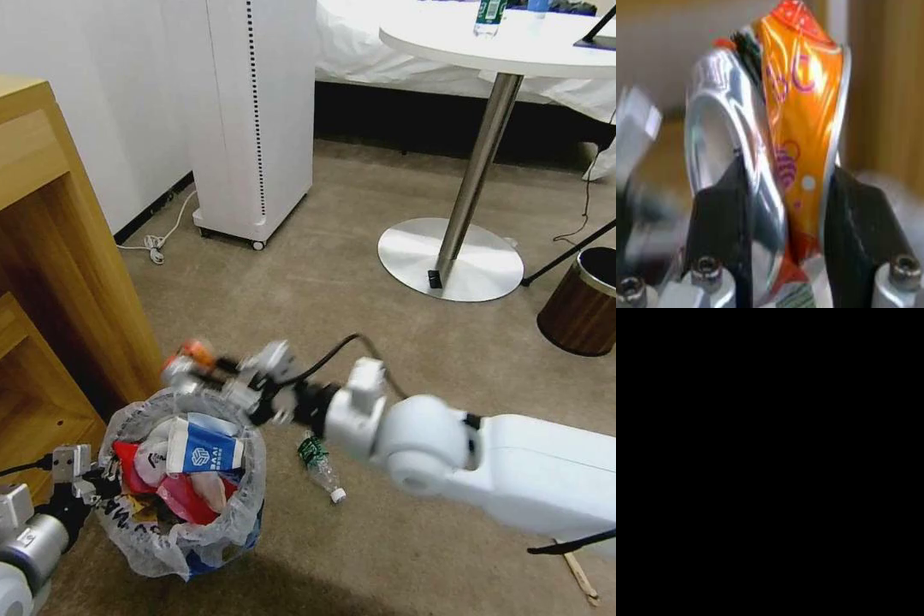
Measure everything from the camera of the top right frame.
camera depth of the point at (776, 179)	5.0 inches
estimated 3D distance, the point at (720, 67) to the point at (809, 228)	2.1 inches
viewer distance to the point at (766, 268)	4.9 inches
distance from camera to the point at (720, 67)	5.5 inches
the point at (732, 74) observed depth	5.4 inches
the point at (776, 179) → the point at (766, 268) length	0.9 inches
